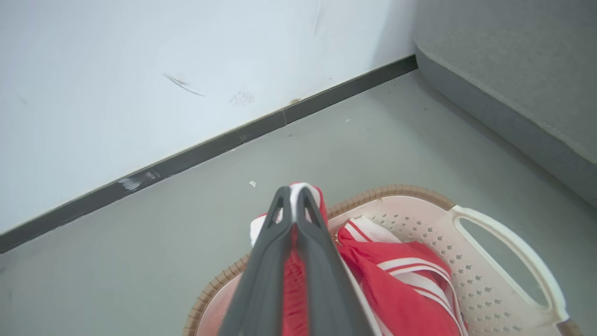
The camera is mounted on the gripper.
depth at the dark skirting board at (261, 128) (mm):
498
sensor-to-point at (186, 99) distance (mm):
390
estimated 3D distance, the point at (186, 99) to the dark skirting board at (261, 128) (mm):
159
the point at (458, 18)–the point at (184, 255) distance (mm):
585
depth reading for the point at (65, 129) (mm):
342
